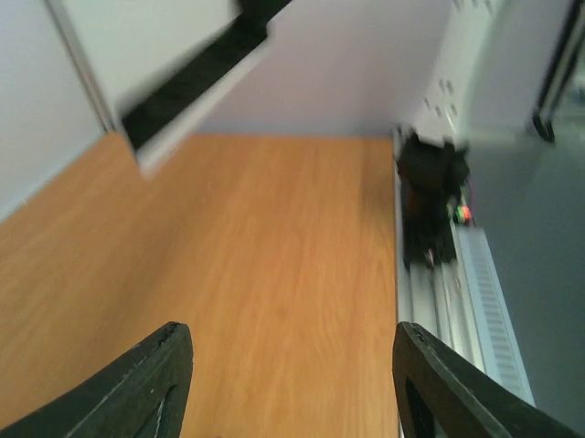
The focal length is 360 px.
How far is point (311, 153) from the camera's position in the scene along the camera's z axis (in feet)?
2.424

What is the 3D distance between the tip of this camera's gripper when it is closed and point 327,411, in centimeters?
31.6

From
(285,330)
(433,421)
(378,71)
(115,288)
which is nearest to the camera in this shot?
(433,421)

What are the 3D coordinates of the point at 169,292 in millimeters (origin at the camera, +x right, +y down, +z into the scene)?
(-166, 106, 495)

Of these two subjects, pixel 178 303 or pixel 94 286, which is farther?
pixel 94 286

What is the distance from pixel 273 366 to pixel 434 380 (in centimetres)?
36.6

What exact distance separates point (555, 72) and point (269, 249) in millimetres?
614

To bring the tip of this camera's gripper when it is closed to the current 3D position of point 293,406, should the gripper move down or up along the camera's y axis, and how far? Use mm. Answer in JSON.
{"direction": "down", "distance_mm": 163}

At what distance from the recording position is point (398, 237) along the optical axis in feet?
1.767

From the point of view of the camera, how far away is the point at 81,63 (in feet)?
2.675

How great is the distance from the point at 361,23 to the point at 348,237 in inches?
16.37

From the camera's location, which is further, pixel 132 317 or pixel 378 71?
pixel 378 71

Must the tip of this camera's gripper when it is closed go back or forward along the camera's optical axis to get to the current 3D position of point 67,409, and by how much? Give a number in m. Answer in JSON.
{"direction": "back", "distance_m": 0.040}

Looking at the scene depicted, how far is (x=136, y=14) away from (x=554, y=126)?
2.910 feet

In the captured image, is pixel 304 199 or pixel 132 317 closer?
pixel 132 317

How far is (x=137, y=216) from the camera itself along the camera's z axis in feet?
2.054

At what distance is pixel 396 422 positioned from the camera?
350 mm

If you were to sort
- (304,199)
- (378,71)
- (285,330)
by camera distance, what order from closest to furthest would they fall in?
(285,330) < (304,199) < (378,71)

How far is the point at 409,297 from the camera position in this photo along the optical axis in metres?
0.456

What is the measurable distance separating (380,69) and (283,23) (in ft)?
0.695

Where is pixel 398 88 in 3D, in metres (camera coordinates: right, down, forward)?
(0.223, -0.264, 0.732)

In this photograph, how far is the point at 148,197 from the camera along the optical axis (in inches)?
26.24

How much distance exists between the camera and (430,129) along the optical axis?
448mm

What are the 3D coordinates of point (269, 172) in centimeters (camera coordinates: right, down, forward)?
(-4.0, -8.5, 69.8)

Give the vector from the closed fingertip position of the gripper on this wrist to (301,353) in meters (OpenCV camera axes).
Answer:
(0.013, 0.125, 0.317)

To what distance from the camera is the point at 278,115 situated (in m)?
0.814

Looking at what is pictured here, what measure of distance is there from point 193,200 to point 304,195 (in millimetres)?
203
